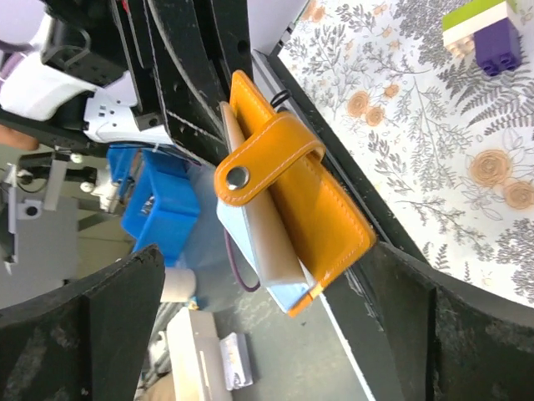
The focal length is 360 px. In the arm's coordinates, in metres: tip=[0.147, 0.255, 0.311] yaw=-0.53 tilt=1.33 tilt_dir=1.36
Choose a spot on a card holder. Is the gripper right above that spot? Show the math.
Card holder: at (274, 164)
Where the gripper would land: (267, 249)
Gap right in the picture ~ 0.023 m
Gap up in the picture ~ 0.026 m
Picture right, in the arm's axes = (cos(yaw), sin(yaw)) = (cos(-0.53), sin(-0.53)) = (0.863, -0.506)
Picture up, in the arm's axes = (-sin(yaw), cos(yaw)) = (0.506, 0.863)
Move = gap right * picture right + gap up * picture up = 0.023 * (0.863, -0.506) + 0.026 * (0.506, 0.863) = (0.033, 0.011) m
New position = tip + move = (0.147, 0.255) + (0.033, 0.011) = (0.180, 0.266) m
Distance to move = sqrt(0.033**2 + 0.011**2) = 0.035 m
Lined up (within 0.02 m)? 0.035 >= 0.02, so no
